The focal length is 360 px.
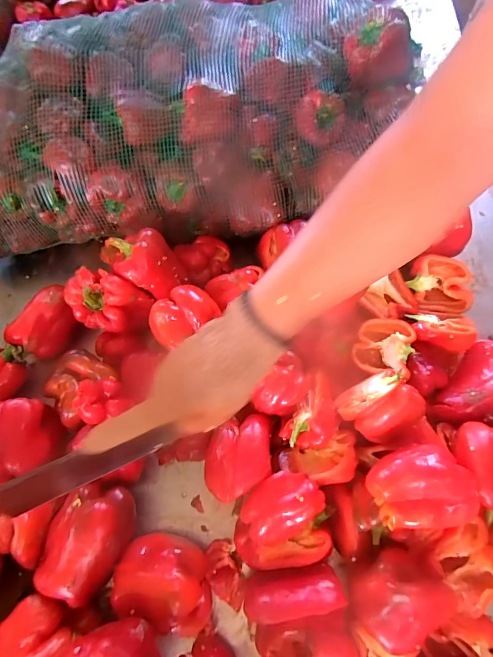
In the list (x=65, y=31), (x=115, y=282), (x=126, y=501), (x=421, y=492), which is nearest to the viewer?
(x=421, y=492)

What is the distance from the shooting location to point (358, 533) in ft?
1.429

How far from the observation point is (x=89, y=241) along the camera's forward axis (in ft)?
2.182

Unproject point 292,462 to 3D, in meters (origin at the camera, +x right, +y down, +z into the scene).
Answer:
(0.058, 0.170, 0.456)

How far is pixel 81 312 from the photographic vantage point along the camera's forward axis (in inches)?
21.30

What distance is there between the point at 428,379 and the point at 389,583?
271 millimetres

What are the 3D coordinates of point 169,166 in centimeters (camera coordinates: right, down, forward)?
(-12.1, -25.4, 56.1)

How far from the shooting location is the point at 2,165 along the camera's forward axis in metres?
0.529

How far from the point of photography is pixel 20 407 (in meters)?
0.477

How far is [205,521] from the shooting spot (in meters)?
0.495

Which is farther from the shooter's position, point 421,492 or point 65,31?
point 65,31

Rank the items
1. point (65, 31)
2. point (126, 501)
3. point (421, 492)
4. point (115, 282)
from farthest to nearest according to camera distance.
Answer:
1. point (65, 31)
2. point (115, 282)
3. point (126, 501)
4. point (421, 492)

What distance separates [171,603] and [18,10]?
1.365m

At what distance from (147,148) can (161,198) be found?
76mm

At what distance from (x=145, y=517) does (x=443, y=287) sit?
1.903ft

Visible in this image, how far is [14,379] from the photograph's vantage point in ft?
1.724

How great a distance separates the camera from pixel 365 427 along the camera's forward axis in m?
0.442

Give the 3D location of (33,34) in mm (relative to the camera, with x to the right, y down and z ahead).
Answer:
(-336, -463, 564)

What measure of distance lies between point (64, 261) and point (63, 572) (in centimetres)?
50.1

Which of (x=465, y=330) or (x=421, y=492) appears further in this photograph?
(x=465, y=330)

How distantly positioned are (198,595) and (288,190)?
0.581 metres

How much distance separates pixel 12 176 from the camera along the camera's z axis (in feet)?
1.708

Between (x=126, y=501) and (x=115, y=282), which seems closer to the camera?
(x=126, y=501)
